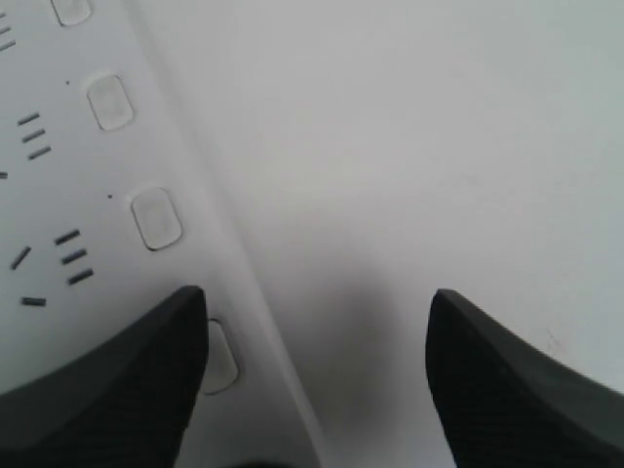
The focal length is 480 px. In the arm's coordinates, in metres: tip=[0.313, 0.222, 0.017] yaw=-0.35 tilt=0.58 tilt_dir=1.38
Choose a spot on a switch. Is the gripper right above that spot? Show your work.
Switch: pixel (219, 357)
Spot straight below the gripper: (323, 342)
Gap right in the image: about -0.026 m
Gap up in the image: about -0.003 m
Image right, in the arm's axes = (cos(yaw), sin(yaw)) = (cos(-0.35), sin(-0.35)) = (0.939, -0.343)
Image up, in the arm's axes = (-sin(yaw), cos(yaw)) = (0.343, 0.939)
Move = gap right * image right + gap up * image up = -0.026 * (0.939, -0.343) + (-0.003) * (0.343, 0.939) = (-0.025, 0.006) m
Goal = tip + move = (0.313, 0.222) + (-0.025, 0.006) = (0.288, 0.228) m
Distance to move = sqrt((-0.025)^2 + 0.006^2) = 0.026 m
Lined up (within 0.02 m)? 0.026 >= 0.02, so no
